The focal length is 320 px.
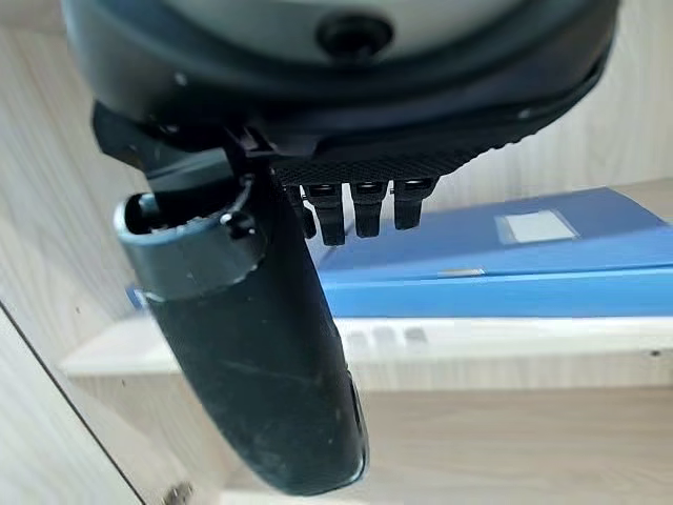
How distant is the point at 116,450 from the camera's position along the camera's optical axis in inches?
14.76

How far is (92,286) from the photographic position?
1.256 feet

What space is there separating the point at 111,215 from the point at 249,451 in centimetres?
45.2

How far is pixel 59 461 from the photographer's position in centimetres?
32.8

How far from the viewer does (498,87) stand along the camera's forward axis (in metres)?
0.048

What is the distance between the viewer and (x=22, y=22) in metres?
0.324

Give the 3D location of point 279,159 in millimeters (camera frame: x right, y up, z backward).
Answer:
(-11, 21, -63)

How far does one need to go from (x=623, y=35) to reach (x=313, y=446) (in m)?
0.536

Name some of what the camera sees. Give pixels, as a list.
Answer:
- folder [506, 264]

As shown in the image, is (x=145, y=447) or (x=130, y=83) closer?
(x=130, y=83)

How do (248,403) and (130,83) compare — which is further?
(248,403)

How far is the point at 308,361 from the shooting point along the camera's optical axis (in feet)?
0.233

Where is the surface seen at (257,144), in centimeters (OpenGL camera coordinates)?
(-1.5, 2.2, -5.8)

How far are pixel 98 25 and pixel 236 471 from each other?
64.8 cm

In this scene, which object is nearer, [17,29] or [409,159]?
[409,159]

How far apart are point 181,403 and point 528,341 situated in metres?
0.465

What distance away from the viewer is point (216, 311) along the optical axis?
0.199ft

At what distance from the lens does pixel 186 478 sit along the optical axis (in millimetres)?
452
